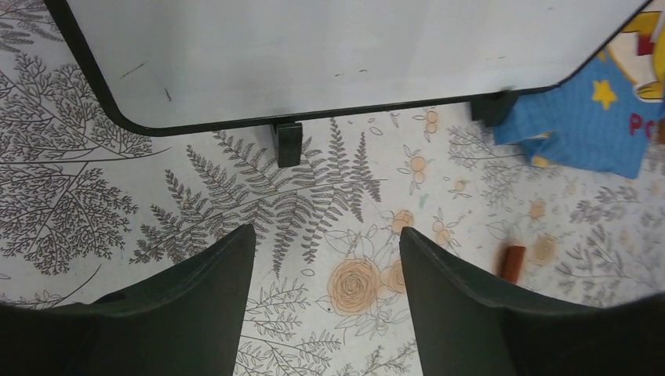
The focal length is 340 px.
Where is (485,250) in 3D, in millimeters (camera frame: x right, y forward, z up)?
(124, 275, -48)

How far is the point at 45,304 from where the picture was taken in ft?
0.555

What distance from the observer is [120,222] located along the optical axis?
179mm

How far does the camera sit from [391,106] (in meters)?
0.205

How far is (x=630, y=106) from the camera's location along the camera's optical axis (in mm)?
304

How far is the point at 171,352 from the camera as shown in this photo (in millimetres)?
71

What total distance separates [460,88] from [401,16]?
8.1 centimetres

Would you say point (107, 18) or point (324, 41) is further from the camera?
point (324, 41)

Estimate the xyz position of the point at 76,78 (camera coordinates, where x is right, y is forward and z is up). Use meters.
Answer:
(-0.130, 0.168, 0.057)

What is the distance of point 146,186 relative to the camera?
0.183m

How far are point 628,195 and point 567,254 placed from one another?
10.5cm

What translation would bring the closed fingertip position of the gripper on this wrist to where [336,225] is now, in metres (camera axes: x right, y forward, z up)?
(0.003, 0.076, -0.004)

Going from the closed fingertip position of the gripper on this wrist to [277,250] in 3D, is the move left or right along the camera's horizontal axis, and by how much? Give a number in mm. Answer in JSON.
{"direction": "left", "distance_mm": 33}

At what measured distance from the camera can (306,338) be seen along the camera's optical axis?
0.727ft

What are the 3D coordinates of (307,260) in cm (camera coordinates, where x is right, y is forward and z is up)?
(-1.8, 21.9, -4.5)

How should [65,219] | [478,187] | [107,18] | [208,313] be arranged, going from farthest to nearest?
[478,187]
[65,219]
[107,18]
[208,313]

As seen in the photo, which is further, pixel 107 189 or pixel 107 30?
pixel 107 189

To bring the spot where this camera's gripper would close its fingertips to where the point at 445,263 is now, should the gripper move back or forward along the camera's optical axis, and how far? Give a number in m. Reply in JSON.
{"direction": "back", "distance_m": 0.049}

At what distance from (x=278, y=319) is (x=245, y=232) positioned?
103mm

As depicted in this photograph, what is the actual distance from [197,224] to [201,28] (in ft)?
0.357

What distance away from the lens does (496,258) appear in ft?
0.920

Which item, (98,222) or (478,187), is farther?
(478,187)

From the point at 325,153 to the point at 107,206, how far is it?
0.126m

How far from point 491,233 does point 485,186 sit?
40 millimetres

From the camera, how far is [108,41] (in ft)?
0.390

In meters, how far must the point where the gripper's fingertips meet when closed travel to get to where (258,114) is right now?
0.075

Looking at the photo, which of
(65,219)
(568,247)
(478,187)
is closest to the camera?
(65,219)
